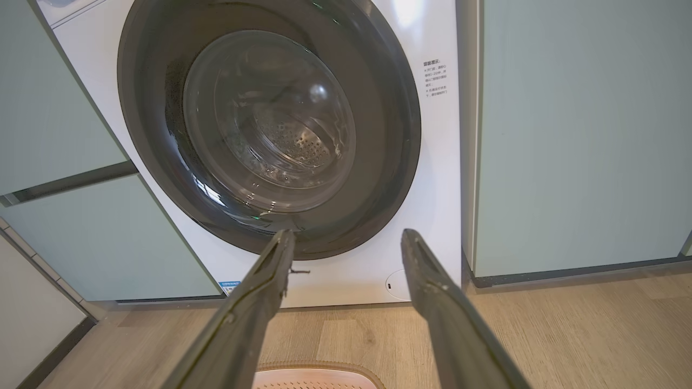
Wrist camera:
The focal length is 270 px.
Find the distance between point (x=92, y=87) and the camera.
17.6 in
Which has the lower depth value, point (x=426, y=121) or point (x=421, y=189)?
Point (x=426, y=121)
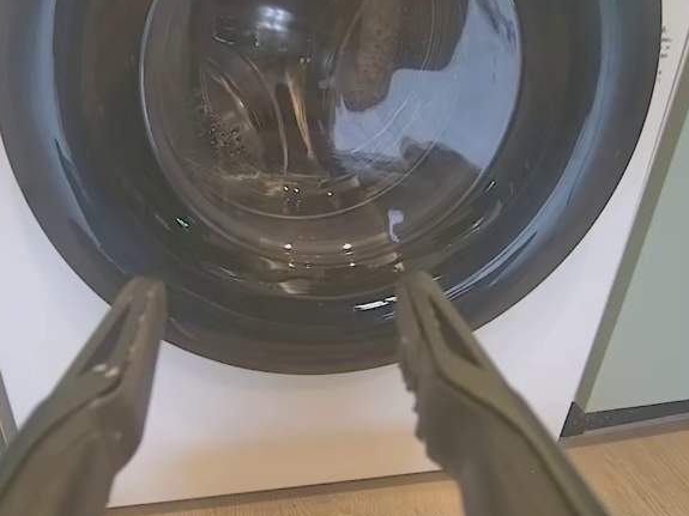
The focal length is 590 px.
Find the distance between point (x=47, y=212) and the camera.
16.5 in
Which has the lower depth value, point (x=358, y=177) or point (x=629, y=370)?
Point (x=358, y=177)
